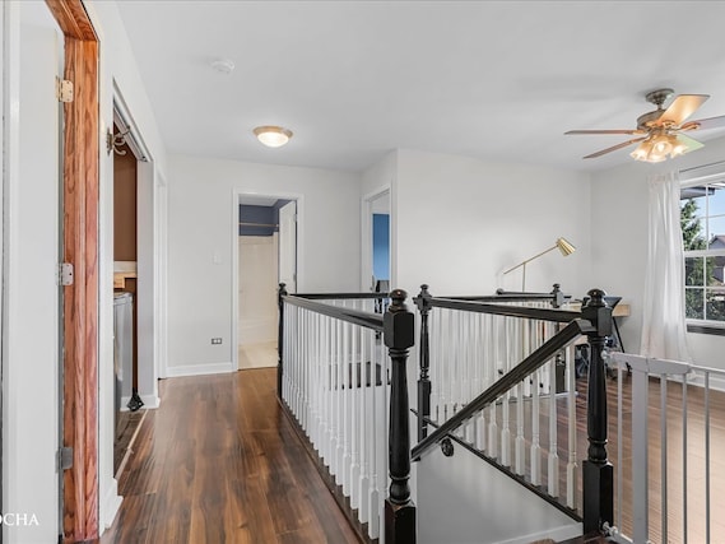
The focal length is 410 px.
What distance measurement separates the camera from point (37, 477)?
4.49 ft

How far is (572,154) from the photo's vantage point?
464 centimetres

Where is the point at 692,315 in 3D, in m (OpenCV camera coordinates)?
(3.59, 0.47, 4.48)

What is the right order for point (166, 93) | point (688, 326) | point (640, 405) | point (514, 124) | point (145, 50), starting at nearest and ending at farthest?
point (640, 405) < point (145, 50) < point (166, 93) < point (514, 124) < point (688, 326)

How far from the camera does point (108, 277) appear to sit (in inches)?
73.4

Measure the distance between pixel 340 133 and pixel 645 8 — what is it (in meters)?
2.44

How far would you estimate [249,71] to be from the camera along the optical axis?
8.95 feet

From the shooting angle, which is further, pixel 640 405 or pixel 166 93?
pixel 166 93

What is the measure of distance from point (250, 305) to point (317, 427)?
4.54m

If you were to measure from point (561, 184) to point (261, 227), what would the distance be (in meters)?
4.51

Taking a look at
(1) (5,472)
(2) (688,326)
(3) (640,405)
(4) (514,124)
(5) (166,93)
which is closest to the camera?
(1) (5,472)

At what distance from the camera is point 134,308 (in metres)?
3.32

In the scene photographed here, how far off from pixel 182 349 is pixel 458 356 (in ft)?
9.97

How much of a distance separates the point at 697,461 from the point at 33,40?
12.7 feet

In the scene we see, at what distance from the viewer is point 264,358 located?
5.32 m

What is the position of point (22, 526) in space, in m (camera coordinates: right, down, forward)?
(-1.02, 0.76, 1.22)

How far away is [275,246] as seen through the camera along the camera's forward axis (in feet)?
21.7

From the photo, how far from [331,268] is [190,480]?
332 cm

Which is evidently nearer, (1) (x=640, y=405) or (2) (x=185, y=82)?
(1) (x=640, y=405)

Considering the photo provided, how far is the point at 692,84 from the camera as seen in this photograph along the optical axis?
295 centimetres

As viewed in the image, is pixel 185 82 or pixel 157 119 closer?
pixel 185 82

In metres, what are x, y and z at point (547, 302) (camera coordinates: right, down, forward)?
(1.69, 0.28, 3.76)

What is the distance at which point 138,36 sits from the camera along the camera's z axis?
2.30 meters
